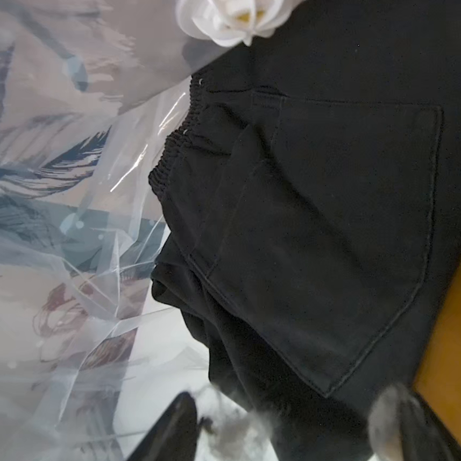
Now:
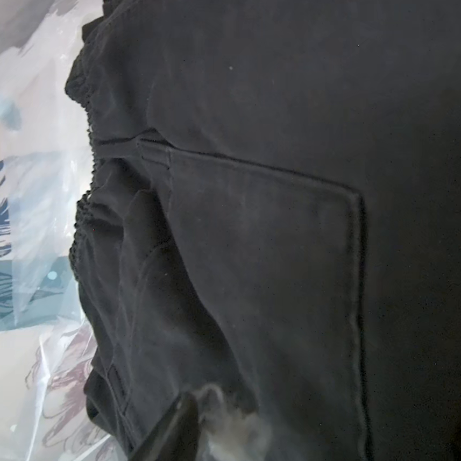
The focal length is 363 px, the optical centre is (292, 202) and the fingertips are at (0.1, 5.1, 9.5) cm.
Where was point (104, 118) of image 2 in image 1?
[221, 75]
